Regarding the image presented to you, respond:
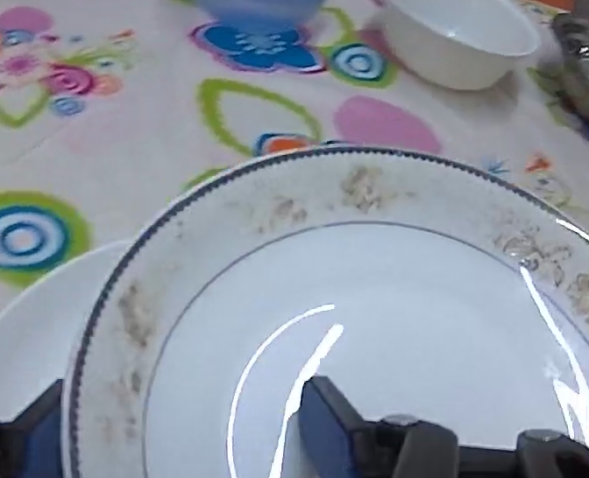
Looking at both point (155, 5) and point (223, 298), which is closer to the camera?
point (223, 298)

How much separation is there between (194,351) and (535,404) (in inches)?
3.81

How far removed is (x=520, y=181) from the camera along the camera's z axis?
365 millimetres

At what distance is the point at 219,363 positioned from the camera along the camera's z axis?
0.515 ft

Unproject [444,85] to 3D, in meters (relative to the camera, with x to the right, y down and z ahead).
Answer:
(0.097, -0.097, 0.403)

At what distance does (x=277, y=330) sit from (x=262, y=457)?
0.033m

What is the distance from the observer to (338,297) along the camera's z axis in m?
0.176

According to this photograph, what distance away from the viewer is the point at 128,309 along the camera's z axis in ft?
0.477

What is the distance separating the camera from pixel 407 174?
0.625 feet

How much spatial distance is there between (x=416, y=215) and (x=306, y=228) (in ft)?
0.115

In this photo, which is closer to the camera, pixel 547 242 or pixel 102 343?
pixel 102 343

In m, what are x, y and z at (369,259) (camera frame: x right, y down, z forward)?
(0.021, 0.006, 0.183)

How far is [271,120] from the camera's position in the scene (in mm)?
341

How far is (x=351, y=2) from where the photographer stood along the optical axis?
46.4cm

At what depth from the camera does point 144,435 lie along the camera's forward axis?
138 millimetres

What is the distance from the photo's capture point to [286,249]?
0.175 metres

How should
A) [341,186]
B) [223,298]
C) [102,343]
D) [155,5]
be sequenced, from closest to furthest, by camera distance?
[102,343] < [223,298] < [341,186] < [155,5]

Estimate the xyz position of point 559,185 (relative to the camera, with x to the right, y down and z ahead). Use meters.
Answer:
(0.163, -0.032, 0.376)

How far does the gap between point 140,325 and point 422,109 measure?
0.282 meters

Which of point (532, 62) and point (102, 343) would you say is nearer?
point (102, 343)

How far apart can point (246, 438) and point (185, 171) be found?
17.0 cm

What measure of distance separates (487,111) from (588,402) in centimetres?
27.2

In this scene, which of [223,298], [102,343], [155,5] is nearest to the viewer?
[102,343]
